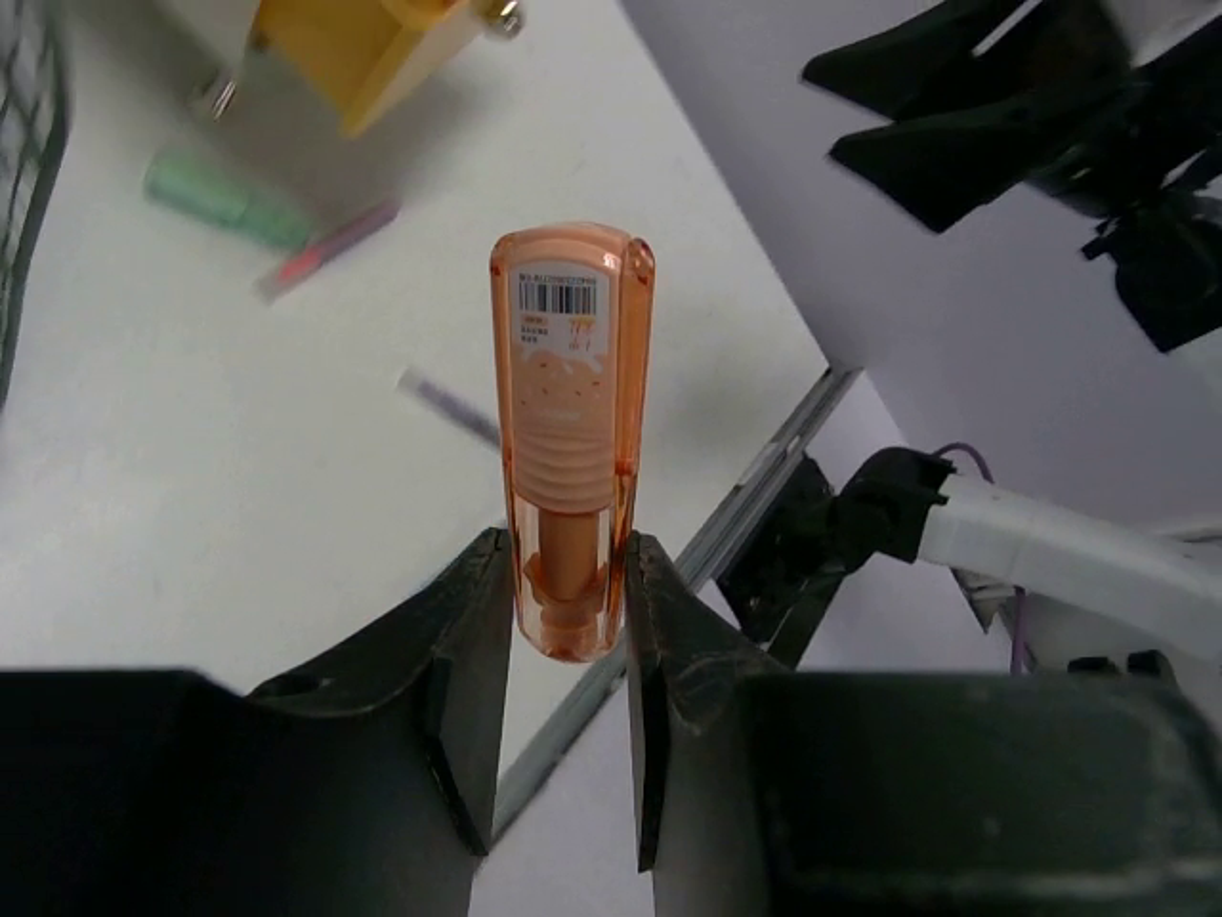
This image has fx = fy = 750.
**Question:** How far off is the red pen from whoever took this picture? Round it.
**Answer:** Approx. 44cm.

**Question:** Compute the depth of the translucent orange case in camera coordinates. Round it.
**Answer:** Approx. 12cm.

